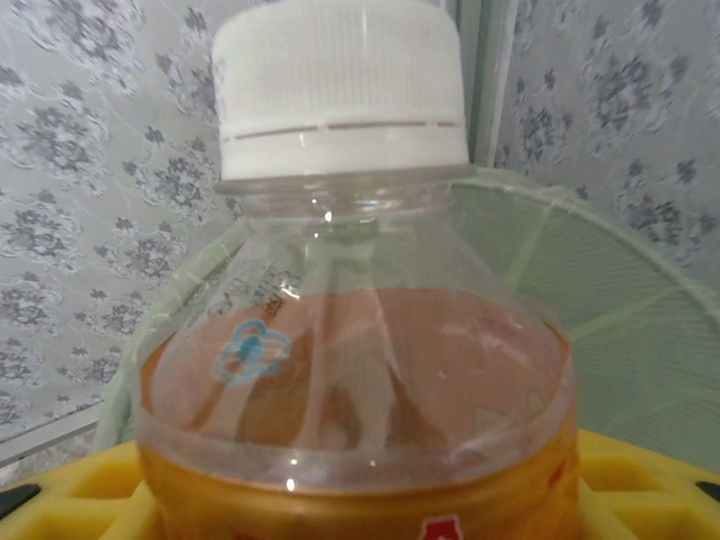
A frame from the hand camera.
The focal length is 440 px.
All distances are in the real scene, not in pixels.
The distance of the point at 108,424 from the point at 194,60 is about 23.7 cm.
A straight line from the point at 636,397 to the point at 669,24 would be 19.2 cm long.
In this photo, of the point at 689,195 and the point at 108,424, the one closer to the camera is the point at 108,424.
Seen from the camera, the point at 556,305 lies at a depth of 26.0 cm.
